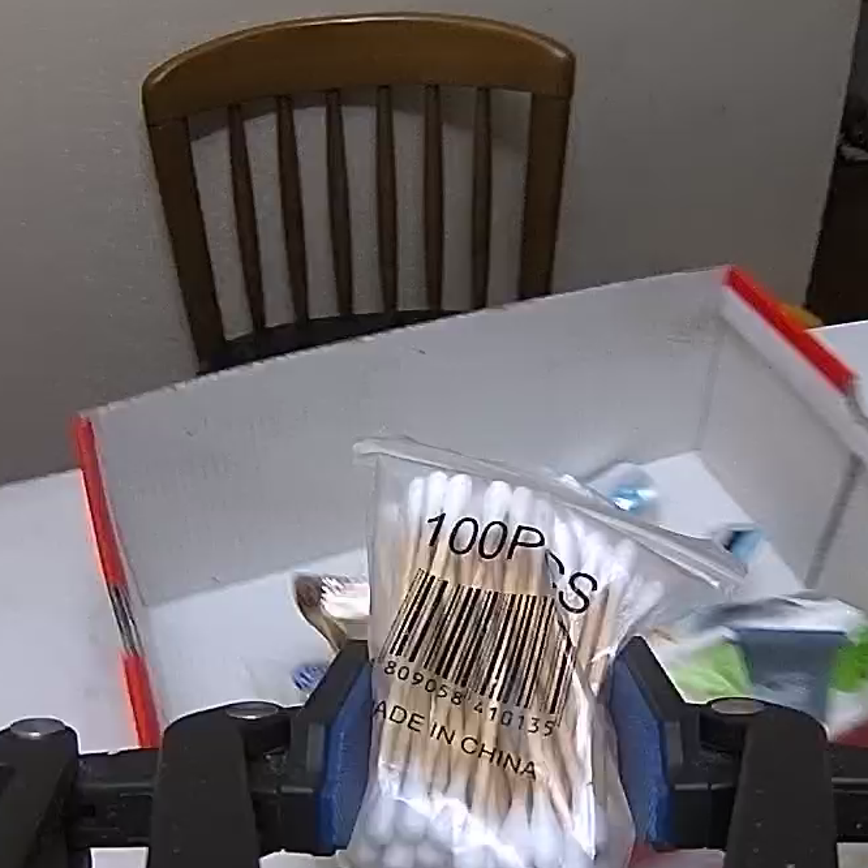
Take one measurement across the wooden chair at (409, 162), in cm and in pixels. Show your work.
Real size ≈ 45.3 cm
Edges: (160, 215), (568, 129)
Size in the image = √((568 − 160)² + (215 − 129)²) = 417 px
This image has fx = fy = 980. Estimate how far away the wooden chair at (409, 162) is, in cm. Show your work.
Distance = focal length × real size ÷ size in the image = 980 × 45.3 ÷ 417 = 106.5 cm
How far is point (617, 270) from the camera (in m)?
1.33
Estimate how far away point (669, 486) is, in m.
0.46
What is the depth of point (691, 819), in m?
0.10
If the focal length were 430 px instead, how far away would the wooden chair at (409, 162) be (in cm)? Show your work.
Distance = focal length × real size ÷ size in the image = 430 × 45.3 ÷ 417 = 46.7 cm
